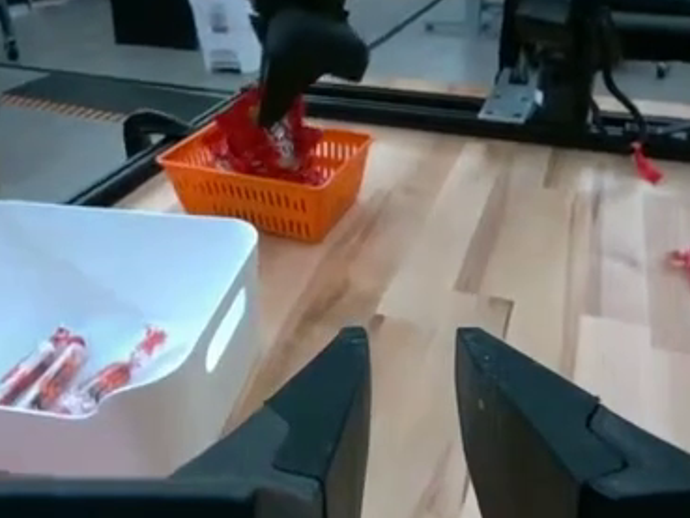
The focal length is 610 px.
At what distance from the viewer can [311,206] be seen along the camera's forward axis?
0.457 meters

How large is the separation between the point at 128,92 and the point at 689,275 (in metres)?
3.620

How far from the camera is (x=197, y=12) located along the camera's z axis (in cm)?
362.3

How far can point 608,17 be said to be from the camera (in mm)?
556

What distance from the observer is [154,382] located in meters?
0.253

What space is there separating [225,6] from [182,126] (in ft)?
10.698

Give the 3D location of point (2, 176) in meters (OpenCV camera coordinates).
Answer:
(-1.496, -0.362, 2.663)

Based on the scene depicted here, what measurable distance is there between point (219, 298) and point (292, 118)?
0.248 meters

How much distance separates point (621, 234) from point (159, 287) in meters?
0.357

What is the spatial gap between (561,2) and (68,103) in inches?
135.83

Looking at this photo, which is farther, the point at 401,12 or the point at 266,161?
the point at 401,12

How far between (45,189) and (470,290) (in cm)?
252.4

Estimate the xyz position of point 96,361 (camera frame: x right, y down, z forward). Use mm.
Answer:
(-148, 61, 365)

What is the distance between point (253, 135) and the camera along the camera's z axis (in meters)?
0.510

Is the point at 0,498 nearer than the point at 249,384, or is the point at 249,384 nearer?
the point at 0,498

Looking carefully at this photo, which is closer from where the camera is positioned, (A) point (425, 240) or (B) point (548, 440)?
(B) point (548, 440)

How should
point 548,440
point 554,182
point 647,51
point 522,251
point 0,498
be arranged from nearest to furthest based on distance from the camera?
point 0,498, point 548,440, point 522,251, point 554,182, point 647,51

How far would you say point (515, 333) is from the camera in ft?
1.278

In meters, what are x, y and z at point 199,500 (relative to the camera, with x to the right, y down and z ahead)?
(-0.008, 0.014, 0.036)

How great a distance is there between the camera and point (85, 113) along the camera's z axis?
3.288m

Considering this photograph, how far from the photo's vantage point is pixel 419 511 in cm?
28.6

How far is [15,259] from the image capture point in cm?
39.4

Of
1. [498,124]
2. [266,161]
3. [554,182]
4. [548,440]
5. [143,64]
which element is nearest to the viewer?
[548,440]
